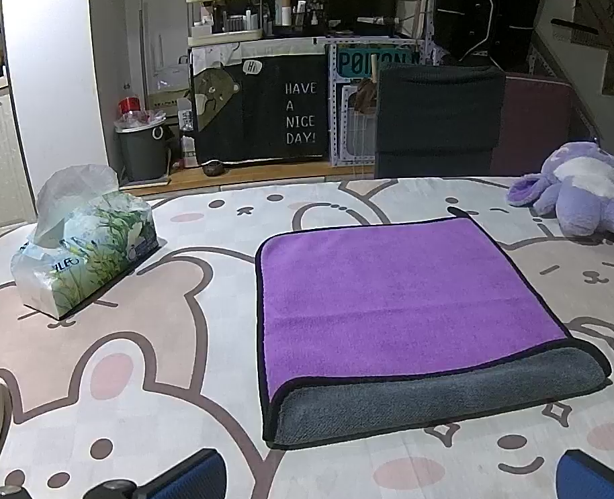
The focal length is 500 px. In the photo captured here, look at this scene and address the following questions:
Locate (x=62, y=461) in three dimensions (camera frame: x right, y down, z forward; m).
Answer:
(-0.203, 0.157, 0.343)

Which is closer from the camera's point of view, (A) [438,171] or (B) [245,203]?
(B) [245,203]

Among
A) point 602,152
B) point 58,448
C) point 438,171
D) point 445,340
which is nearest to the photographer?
point 58,448

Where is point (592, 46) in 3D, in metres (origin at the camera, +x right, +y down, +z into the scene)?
(1.319, -1.068, 2.034)

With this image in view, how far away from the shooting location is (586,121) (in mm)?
2230

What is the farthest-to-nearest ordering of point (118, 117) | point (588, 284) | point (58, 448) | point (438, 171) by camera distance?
point (118, 117)
point (438, 171)
point (588, 284)
point (58, 448)

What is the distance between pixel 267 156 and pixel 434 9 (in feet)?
3.300

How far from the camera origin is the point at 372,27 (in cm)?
229.2

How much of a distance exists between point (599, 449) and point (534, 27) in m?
2.184

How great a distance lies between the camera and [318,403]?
36.3cm

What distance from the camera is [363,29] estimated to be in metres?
2.293

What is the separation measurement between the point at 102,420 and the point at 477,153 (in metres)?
1.321

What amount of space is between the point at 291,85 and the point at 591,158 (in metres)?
1.705

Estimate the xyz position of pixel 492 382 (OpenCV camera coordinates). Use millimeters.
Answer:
(147, 105, 372)

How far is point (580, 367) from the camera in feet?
1.224

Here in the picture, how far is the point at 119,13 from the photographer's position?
2.171m

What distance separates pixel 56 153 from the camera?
211.0 cm

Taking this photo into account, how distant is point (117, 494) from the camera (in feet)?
0.291

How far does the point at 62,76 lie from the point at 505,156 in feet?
6.431

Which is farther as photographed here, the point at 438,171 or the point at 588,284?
the point at 438,171

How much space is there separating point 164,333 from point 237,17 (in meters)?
1.946

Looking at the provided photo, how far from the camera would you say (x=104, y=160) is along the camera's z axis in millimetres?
2154

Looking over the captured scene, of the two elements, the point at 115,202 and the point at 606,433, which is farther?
the point at 115,202
